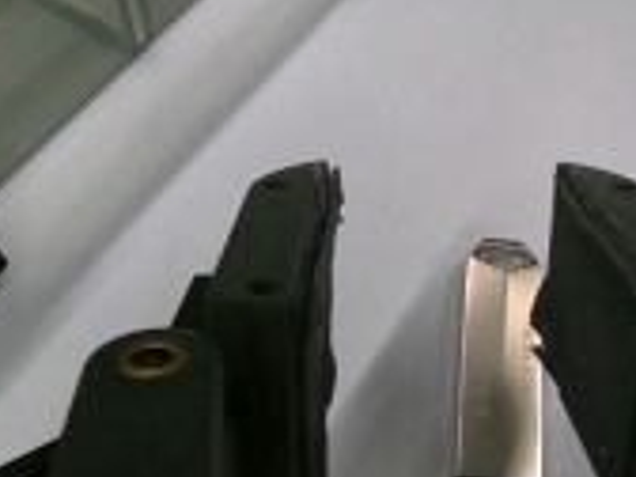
Of the point at (259,297) and the point at (119,107), the shallower in depth is the point at (259,297).
Measured point to point, the point at (433,266) and the point at (58,357) are 6.0 centimeters apart.
The distance between the lens and the point at (58,357) is 12.7 centimeters.
Between the point at (433,266) and the point at (596,54), the nearer to the camera turns out to be the point at (433,266).
Along the camera's viewing axis, the point at (524,463) is 11.5 centimeters out.
The straight-line distance between the point at (596,54) and the point at (266,88) is 6.4 centimeters.
